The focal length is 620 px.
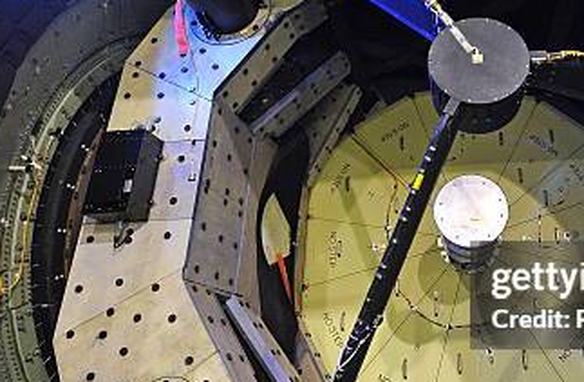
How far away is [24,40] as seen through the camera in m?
2.76

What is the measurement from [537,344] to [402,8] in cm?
225

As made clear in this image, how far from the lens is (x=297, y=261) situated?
3940 millimetres

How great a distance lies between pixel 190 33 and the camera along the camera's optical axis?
3.19 meters

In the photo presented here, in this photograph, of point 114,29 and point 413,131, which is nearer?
point 114,29

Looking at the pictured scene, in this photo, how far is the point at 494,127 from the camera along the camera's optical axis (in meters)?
2.17

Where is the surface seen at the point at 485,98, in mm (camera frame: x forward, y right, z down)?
(1952, 634, -302)

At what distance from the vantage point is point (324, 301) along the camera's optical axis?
392 centimetres

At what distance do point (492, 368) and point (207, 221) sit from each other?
6.53 ft

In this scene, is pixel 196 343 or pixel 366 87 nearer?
pixel 196 343

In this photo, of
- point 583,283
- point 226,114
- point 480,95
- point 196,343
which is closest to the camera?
point 480,95

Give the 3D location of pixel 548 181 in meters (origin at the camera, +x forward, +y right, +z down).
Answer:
(3.84, 1.67, -0.06)

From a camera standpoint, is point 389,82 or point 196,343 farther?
point 389,82

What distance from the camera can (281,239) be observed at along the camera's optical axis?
3.72 m

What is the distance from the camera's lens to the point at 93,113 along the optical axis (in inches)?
127

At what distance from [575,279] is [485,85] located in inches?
88.4

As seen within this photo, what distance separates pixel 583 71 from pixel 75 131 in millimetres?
2338

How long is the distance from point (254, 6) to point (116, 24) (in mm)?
768

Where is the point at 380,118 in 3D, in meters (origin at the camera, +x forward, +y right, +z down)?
(4.20, 0.62, -0.50)

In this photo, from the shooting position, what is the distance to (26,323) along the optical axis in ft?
9.45

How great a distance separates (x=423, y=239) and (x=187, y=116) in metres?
1.75

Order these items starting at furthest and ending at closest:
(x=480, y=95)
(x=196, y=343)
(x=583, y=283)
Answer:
(x=583, y=283), (x=196, y=343), (x=480, y=95)

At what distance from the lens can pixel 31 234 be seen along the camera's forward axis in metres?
2.91
